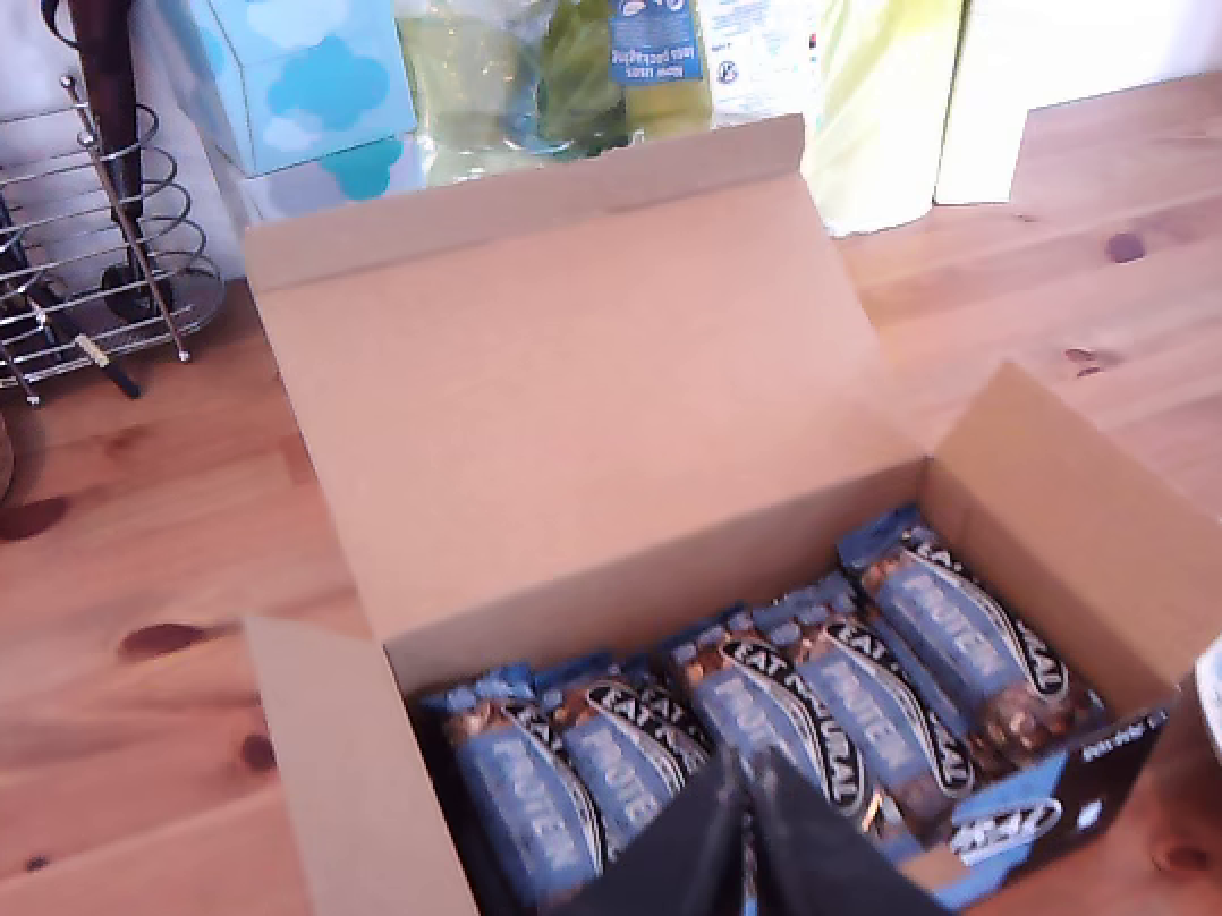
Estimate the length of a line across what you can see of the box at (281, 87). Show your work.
Physical span ≈ 13.2 cm
Endpoints: (173, 87), (406, 87)
Apparent span = 406 - 173 = 233 px
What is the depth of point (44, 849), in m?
0.396
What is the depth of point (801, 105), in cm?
62.4
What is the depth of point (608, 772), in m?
0.372
